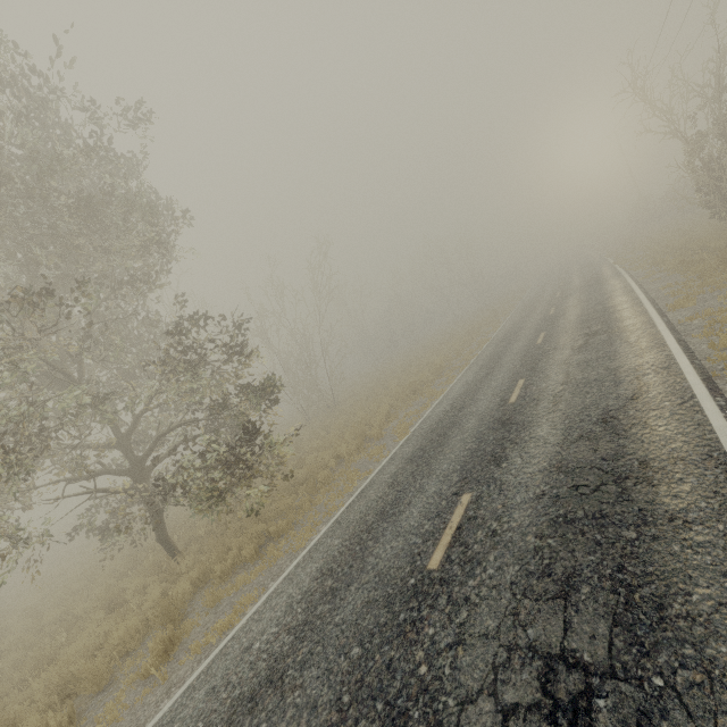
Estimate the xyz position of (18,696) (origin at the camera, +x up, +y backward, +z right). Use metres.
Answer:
(-7.30, -7.96, -7.55)

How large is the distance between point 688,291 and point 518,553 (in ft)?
42.0

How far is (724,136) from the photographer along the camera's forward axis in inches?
586

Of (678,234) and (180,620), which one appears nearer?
(180,620)

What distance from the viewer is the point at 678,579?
3.45 metres

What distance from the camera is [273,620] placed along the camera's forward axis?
5969 millimetres

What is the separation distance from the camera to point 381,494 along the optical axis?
8.50 m

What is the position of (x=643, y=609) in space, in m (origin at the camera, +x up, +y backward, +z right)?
(-2.26, -3.34, 2.58)

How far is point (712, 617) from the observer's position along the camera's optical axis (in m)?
3.04

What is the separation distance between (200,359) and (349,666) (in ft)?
27.0

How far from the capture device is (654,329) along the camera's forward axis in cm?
999

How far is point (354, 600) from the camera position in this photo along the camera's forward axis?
535cm

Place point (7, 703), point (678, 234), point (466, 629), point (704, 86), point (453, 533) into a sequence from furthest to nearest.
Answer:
point (678, 234) > point (704, 86) > point (7, 703) > point (453, 533) > point (466, 629)

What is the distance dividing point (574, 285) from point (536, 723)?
26.9 meters

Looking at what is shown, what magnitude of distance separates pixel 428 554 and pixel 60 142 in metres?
12.7

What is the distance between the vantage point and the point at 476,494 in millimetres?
6391

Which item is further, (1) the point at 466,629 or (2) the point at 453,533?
(2) the point at 453,533

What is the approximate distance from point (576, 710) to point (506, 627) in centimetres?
94

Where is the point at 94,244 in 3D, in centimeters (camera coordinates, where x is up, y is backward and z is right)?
(318, -973, -719)

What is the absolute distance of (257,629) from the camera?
5.97 meters

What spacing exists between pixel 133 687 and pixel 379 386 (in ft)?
64.4

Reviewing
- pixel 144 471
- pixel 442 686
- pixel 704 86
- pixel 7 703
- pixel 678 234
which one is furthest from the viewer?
pixel 678 234
